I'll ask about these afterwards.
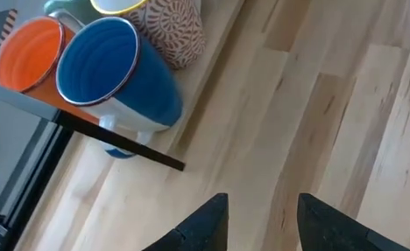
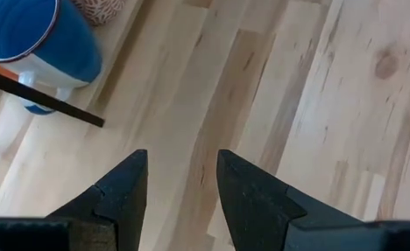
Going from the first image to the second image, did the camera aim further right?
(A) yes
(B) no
A
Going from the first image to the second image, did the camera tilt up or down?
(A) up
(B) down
B
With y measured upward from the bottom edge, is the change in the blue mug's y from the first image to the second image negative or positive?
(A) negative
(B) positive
B
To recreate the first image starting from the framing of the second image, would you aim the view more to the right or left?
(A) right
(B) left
B
